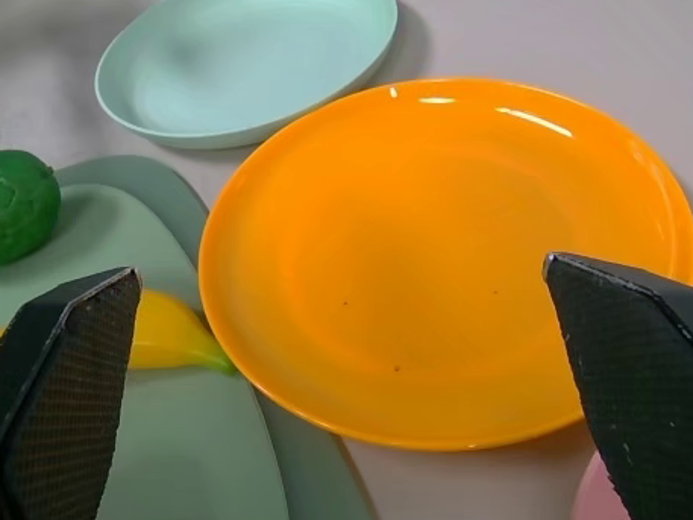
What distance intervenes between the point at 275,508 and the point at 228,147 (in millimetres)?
193

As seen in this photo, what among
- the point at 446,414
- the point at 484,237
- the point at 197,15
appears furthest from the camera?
the point at 197,15

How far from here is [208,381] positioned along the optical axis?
9.21 inches

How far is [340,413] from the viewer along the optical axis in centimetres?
20.6

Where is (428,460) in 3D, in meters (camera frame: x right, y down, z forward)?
(0.028, 0.068, 0.209)

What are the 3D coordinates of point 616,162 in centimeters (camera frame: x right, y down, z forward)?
(11.6, -4.2, 26.7)

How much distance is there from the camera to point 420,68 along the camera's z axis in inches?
13.79

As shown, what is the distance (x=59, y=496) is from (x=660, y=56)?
35.3 centimetres

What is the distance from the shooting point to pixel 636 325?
7.9cm

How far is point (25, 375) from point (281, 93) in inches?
12.23

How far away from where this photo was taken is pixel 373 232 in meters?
0.275

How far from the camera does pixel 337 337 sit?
240 millimetres

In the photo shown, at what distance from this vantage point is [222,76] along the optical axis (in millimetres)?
375

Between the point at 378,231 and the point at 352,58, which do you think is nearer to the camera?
the point at 378,231

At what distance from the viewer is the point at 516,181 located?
0.282 meters

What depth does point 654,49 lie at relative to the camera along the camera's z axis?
331 millimetres

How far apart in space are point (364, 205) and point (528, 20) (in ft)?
0.575

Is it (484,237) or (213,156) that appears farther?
(213,156)

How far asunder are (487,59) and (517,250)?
14.3 centimetres

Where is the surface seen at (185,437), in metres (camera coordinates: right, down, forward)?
(-0.060, 0.067, 0.221)

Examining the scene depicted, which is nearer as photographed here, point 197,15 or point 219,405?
point 219,405

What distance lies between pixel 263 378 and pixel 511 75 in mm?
223

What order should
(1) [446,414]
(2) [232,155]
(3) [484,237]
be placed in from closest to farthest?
(1) [446,414]
(3) [484,237]
(2) [232,155]
